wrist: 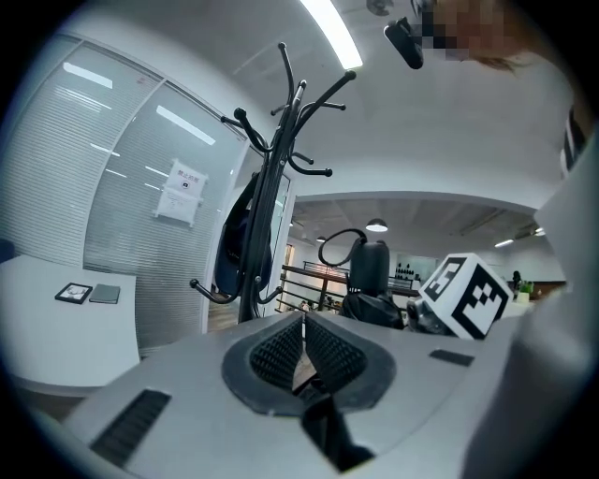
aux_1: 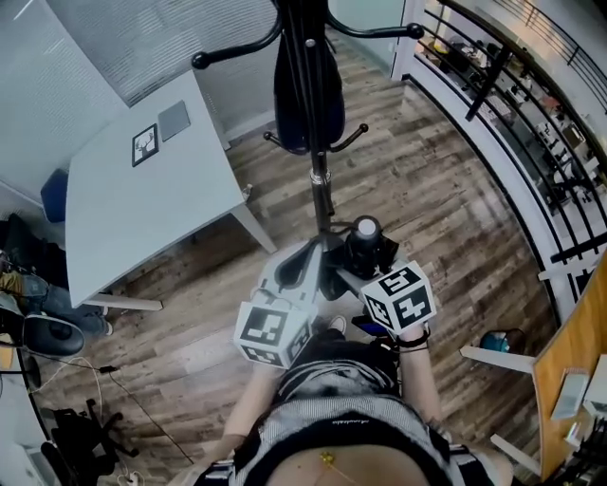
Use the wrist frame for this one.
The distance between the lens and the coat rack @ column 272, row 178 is 0.29 m.
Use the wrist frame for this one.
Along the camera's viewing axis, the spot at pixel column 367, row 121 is 1.73 m out.
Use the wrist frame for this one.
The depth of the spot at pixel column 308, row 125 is 2.14 m.
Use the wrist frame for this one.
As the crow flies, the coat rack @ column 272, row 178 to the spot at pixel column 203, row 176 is 1.24 m.
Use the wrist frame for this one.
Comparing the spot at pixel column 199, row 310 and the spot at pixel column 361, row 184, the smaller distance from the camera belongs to the spot at pixel column 199, row 310.
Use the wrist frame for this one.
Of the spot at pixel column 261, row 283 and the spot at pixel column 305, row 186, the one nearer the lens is the spot at pixel column 261, row 283.
